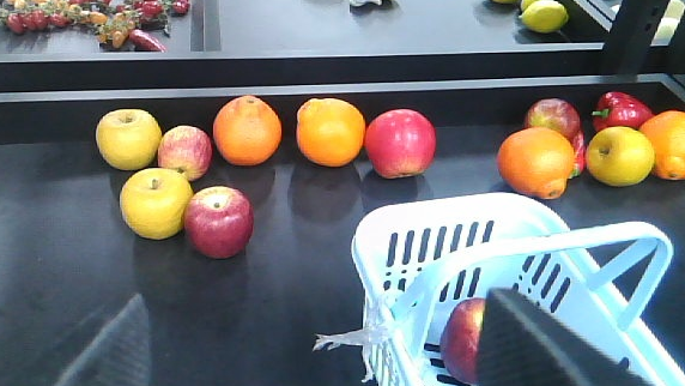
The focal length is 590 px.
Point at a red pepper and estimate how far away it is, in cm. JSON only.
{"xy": [619, 108], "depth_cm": 85.8}
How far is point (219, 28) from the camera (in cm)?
111.3
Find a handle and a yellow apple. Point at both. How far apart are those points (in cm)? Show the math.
Handle: pixel (414, 306), depth ≈ 41.2 cm
Yellow apple: pixel (129, 134), depth ≈ 74.3 cm
Offset across the image ≈ 33.6 cm
Depth offset = 74.3 - 41.2 = 33.1 cm
Distance = √(offset across the image² + depth offset²) = √(33.6² + 33.1²) = 47.2 cm
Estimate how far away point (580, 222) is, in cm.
75.3
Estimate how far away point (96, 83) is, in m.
0.886
